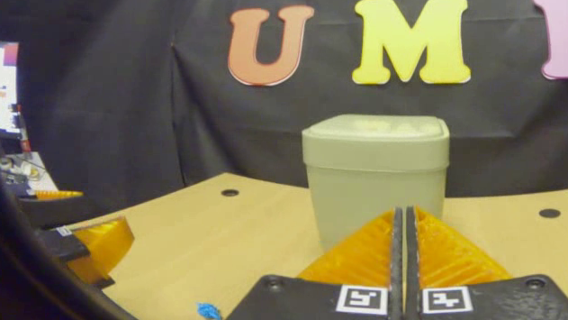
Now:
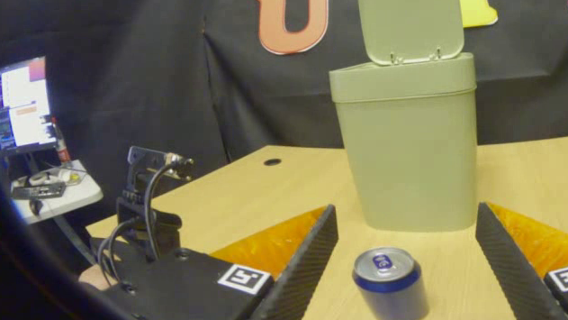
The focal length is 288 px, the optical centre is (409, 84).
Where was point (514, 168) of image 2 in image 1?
[474, 221]
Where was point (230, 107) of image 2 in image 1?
[190, 128]
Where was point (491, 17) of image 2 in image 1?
[464, 76]
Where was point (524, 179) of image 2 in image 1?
[480, 238]
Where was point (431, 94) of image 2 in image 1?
[403, 170]
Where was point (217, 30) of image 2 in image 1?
[187, 47]
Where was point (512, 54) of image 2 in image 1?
[480, 114]
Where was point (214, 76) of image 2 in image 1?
[178, 94]
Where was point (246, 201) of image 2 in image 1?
[204, 235]
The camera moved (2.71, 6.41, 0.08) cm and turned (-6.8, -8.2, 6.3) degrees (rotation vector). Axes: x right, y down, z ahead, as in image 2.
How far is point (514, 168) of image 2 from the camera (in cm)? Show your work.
Same point in image 1: (474, 221)
Lens distortion: too large to triangulate
Depth by eye ≈ 59.2 cm
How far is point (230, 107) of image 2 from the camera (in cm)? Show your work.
Same point in image 1: (190, 128)
Lens distortion: too large to triangulate
Depth by eye ≈ 98.3 cm
